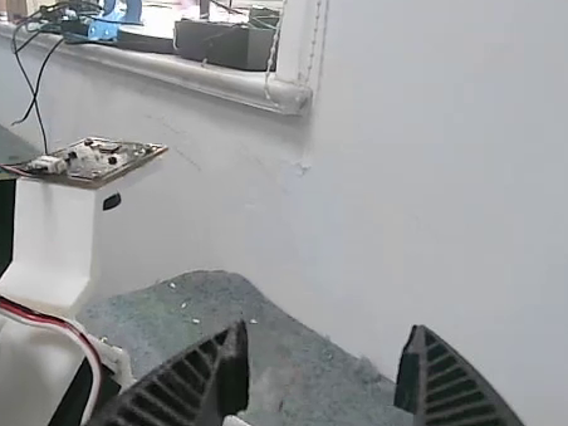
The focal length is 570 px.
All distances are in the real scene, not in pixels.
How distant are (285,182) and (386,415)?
0.268m

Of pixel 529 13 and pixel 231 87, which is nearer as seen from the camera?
pixel 529 13

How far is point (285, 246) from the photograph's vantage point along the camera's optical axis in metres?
0.663

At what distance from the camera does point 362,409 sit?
537mm

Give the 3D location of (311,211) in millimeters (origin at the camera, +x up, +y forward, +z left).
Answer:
(1, 622, -30)

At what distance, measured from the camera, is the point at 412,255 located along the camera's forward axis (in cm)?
53.3

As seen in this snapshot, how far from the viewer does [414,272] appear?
53.7 cm

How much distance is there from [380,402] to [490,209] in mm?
218

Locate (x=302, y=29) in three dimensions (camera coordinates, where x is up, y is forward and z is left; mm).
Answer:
(186, 578, -19)

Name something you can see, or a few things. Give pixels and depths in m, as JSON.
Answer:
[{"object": "white wall", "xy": [509, 174], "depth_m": 0.450}]

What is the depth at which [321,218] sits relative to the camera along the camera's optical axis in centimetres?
61.2

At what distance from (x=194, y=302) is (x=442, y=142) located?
0.358m

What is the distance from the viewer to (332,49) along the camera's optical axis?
556mm

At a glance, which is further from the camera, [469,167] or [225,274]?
[225,274]

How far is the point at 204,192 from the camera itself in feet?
2.493

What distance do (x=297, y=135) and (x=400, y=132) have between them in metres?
0.135

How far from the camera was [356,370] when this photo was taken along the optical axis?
0.589 meters
